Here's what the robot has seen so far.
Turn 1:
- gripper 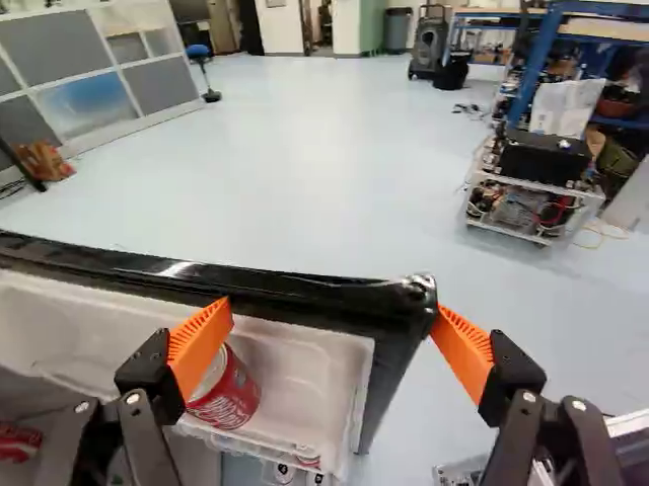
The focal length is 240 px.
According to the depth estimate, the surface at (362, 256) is 4.2 feet from the camera.
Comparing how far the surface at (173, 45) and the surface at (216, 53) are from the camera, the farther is the surface at (216, 53).
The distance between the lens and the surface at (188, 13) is 17.9 feet.
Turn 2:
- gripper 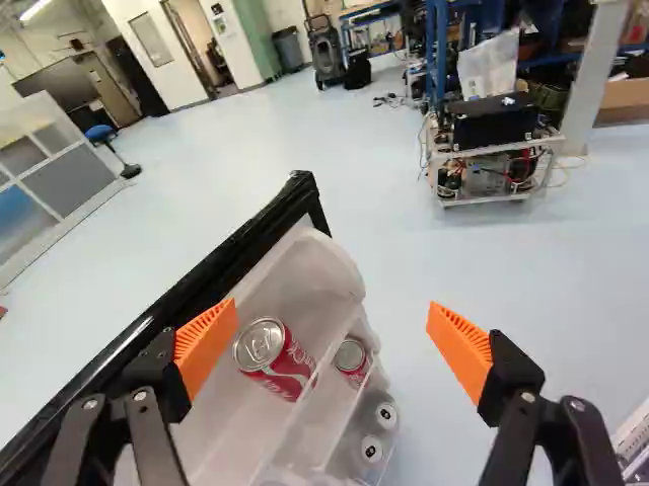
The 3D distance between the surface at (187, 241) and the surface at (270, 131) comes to 7.0 feet.
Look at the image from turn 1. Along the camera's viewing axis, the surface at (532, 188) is 3.7 feet out.
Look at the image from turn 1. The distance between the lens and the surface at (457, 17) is 11.0 feet.
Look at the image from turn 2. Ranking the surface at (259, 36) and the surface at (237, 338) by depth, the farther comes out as the surface at (259, 36).
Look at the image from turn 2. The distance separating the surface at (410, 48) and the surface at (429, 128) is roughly 7.6 feet.
